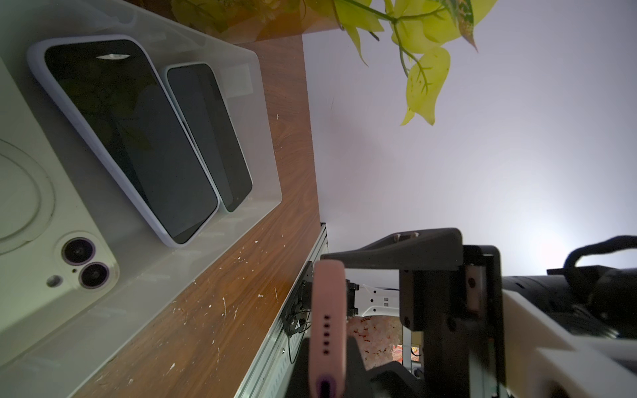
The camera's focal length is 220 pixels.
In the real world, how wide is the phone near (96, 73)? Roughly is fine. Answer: roughly 8 centimeters
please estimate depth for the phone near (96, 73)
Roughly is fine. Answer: Depth: 15 centimeters.
